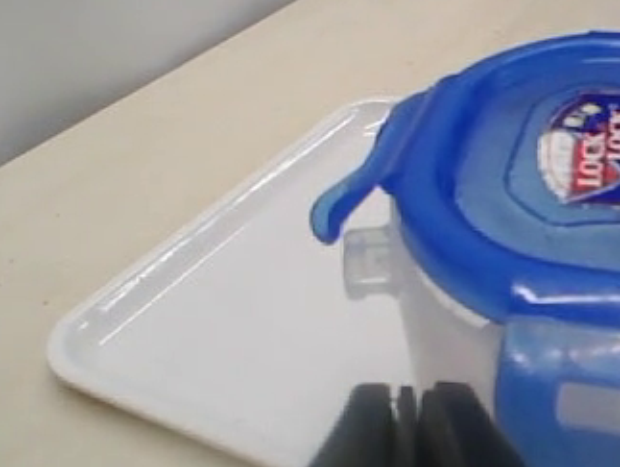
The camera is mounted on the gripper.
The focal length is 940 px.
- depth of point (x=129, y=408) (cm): 35.5
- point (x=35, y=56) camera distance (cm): 54.7
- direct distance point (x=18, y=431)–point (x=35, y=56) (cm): 25.6
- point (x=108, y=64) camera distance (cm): 59.1
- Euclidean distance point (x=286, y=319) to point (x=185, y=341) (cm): 4.1
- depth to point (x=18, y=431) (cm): 35.9
